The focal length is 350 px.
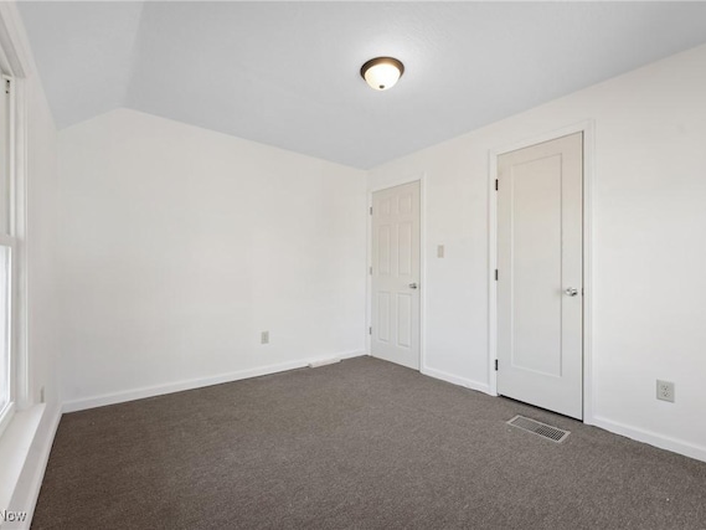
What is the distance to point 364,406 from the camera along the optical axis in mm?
2755

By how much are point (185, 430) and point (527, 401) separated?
255 cm

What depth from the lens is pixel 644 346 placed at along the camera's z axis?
221 cm

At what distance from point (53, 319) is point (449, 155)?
3.42 metres

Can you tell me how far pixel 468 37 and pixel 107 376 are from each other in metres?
3.43

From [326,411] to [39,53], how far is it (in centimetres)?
270

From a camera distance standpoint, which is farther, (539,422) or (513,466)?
(539,422)

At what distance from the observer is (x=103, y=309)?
2726 mm

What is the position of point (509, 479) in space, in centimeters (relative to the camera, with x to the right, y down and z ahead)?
(81, 111, 181)

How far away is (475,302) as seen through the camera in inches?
125

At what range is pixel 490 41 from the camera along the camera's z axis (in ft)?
6.53

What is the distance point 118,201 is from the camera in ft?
9.16

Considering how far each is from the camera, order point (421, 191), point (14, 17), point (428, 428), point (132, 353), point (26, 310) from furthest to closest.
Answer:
1. point (421, 191)
2. point (132, 353)
3. point (428, 428)
4. point (26, 310)
5. point (14, 17)

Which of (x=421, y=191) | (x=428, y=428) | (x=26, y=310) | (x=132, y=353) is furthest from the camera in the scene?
(x=421, y=191)

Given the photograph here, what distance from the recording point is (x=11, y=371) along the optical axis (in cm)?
159

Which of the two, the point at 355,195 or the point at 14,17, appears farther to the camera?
the point at 355,195

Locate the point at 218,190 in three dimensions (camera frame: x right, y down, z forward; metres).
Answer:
(-1.25, -0.70, 3.28)

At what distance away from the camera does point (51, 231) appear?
2.35 m

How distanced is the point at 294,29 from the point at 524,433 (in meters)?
2.83

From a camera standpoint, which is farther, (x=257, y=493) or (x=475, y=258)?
(x=475, y=258)

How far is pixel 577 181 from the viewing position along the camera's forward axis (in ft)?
8.22

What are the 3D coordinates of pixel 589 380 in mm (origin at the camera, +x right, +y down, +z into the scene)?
(1647, 802, 2432)

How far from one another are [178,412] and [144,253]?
4.25ft
